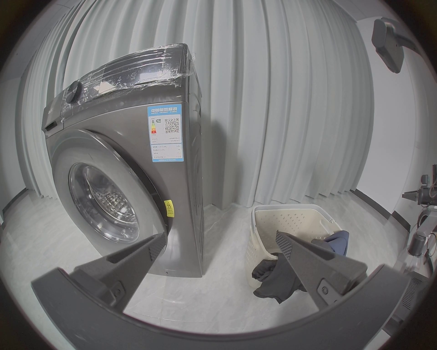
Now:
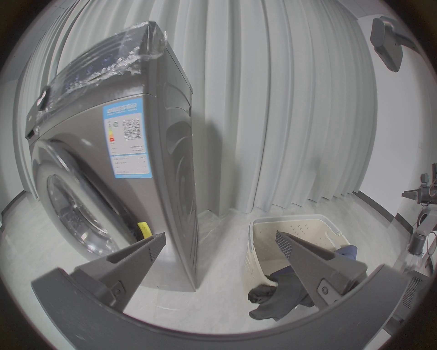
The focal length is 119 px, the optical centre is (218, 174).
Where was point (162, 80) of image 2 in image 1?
[190, 90]
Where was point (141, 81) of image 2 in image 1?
[180, 92]
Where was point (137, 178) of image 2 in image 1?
[172, 161]
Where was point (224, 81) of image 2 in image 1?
[229, 85]
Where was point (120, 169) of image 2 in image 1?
[158, 154]
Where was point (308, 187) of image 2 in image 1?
[305, 184]
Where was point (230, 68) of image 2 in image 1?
[234, 74]
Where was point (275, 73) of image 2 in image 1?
[274, 78]
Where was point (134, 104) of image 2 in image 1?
[175, 108]
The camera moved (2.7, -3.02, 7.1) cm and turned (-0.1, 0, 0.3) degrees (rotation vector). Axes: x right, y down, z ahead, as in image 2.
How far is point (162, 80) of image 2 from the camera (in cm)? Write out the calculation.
In image 1: (190, 90)
Lens distortion: too large to triangulate
Depth by eye ≈ 14.2 cm
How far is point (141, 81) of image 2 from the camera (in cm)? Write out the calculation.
In image 1: (180, 92)
Lens distortion: too large to triangulate
Depth by eye ≈ 10.4 cm
